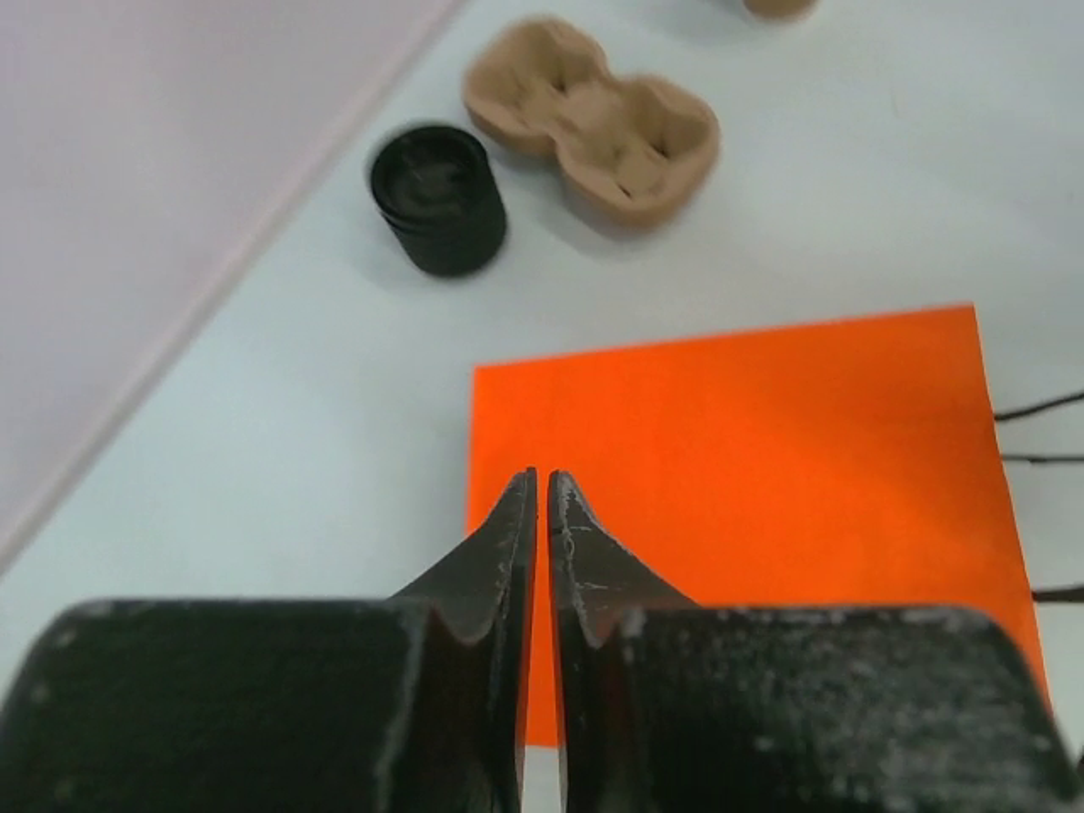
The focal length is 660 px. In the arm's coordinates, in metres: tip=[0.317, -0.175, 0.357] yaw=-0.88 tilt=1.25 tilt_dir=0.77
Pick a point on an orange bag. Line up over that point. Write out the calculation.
Orange bag: pixel (815, 464)
Going straight down, the gripper lands at: (659, 604)
Gap right in the picture ≈ 0.095 m
Gap up in the picture ≈ 0.059 m
Picture right, in the arm's axes = (cos(yaw), sin(yaw)) = (cos(-0.88), sin(-0.88)) = (0.637, -0.771)
Picture up, in the arm's axes = (-sin(yaw), cos(yaw)) = (0.771, 0.637)
Move = gap right × picture right + gap up × picture up = 0.095 × (0.637, -0.771) + 0.059 × (0.771, 0.637) = (0.106, -0.036) m
New position = tip + move = (0.317, -0.175) + (0.106, -0.036) = (0.423, -0.211) m
Length of the move = √(0.106² + (-0.036)²) = 0.112 m
Lined up already (within 0.02 m)? 0.112 ≥ 0.02, so no
